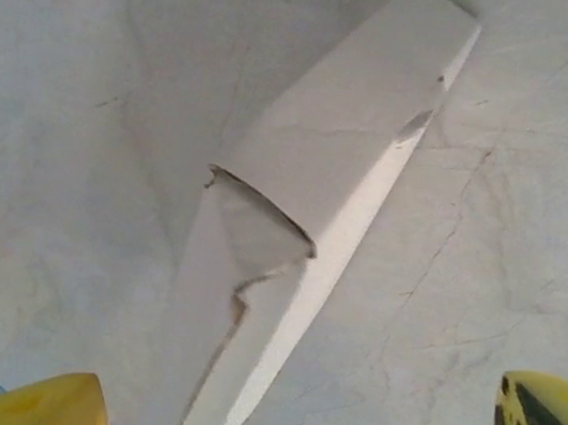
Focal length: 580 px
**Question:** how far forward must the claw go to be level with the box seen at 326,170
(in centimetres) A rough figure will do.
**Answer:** 4

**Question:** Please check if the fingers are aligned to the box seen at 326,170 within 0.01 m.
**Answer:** Nope

